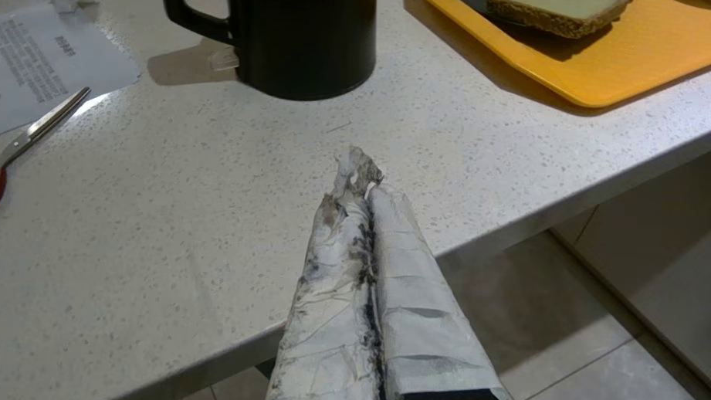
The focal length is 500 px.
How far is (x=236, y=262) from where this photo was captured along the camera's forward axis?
337 millimetres

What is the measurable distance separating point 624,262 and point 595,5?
0.829 m

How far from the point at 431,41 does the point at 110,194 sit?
349 mm

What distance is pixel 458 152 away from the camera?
1.384 feet

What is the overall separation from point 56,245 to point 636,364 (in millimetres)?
1258

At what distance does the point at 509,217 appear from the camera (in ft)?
1.237

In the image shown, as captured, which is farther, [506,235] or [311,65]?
[311,65]

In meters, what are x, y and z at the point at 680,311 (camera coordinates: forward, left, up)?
(1.090, -0.675, -0.235)

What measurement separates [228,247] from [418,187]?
15.1 centimetres

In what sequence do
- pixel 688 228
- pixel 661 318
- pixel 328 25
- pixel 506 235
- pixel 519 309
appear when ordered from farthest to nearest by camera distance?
pixel 519 309, pixel 661 318, pixel 688 228, pixel 328 25, pixel 506 235

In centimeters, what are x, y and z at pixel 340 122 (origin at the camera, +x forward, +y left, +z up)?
(44.2, 1.5, 6.7)

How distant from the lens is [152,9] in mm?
561

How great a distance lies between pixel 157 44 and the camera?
1.684 ft

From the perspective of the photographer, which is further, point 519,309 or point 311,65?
point 519,309

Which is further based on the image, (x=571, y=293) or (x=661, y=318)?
(x=571, y=293)

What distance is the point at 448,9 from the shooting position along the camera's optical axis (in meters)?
0.524

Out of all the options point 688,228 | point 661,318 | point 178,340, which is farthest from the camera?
point 661,318

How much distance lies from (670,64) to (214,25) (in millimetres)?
430

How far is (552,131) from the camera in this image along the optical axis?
0.445 metres

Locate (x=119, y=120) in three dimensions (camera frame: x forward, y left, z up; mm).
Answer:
(432, 208, 70)

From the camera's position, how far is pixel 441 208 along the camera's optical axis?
0.380 meters

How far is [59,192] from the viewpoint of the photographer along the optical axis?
372 mm

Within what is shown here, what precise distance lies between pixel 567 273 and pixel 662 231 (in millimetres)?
327
